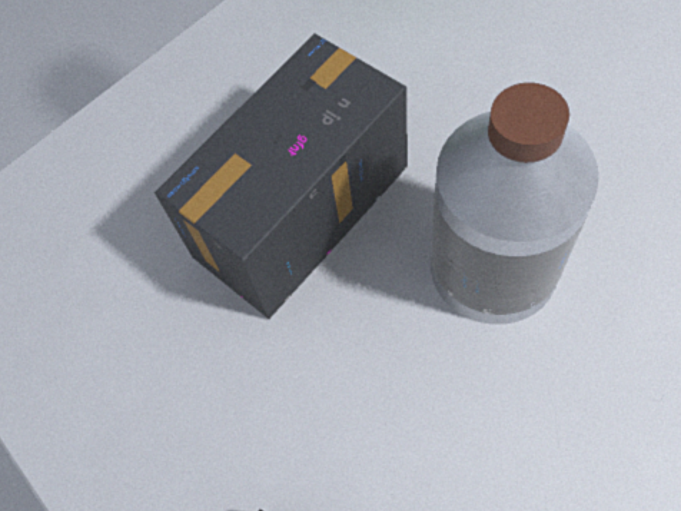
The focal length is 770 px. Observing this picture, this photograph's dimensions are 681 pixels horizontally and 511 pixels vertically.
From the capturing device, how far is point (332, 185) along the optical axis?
1.308 ft

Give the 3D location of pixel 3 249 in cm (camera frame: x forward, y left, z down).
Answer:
(47.2, 21.5, -0.4)

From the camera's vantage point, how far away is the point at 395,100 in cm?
40.0

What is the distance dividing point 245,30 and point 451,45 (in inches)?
5.59

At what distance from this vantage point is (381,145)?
1.377 feet

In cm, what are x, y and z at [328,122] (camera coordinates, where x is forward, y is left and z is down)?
(39.6, 0.6, -6.9)

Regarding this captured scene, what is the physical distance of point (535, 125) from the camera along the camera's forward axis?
0.31 meters

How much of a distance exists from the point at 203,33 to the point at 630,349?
0.34 m

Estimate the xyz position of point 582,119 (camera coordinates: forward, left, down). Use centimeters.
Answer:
(47.8, -14.6, -8.3)

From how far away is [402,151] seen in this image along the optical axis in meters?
0.45

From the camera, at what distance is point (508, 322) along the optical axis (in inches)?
16.75

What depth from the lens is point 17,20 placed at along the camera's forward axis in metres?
1.43

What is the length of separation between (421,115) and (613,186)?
0.12 m

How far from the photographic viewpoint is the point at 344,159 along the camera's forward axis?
39.1 cm

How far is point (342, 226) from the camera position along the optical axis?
0.44 meters
